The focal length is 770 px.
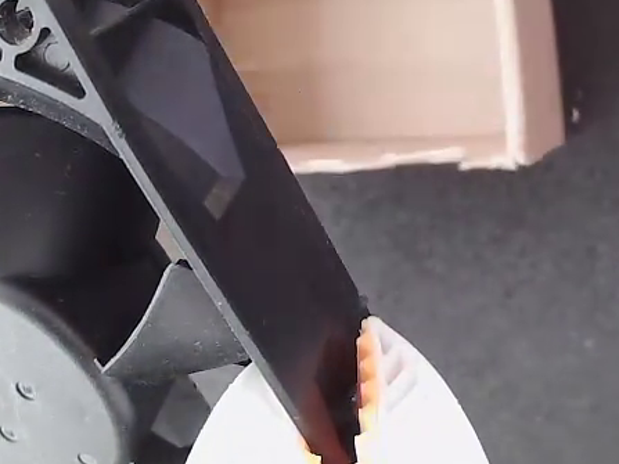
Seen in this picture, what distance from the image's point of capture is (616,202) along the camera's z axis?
0.308 metres

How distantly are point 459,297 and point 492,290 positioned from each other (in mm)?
17

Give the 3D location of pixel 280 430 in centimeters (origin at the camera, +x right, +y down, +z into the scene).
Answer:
(-0.5, 3.1, 11.7)

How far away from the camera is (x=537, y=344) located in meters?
0.336

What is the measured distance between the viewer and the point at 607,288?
0.316 metres

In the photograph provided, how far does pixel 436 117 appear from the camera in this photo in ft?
1.103

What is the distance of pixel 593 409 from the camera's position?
12.93 inches

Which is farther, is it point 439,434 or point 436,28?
point 436,28

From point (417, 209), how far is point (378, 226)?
22 millimetres

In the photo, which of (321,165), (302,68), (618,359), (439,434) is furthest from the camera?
(302,68)

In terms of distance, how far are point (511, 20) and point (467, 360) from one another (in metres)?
0.182

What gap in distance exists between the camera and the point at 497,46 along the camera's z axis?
0.317m

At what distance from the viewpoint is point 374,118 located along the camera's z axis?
1.146 feet

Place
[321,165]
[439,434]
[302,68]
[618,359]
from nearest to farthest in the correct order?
1. [439,434]
2. [321,165]
3. [618,359]
4. [302,68]

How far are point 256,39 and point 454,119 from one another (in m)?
0.108

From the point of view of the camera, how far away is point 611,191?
1.010 feet

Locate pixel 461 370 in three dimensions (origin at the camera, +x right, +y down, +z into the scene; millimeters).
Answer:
(73, 67, 357)

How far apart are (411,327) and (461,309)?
27 millimetres

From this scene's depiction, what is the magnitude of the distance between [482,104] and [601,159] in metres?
0.058

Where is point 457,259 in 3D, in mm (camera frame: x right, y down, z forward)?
(68, 13, 347)

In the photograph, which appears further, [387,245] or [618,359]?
[387,245]

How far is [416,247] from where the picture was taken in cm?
35.6

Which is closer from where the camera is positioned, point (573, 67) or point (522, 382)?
point (573, 67)
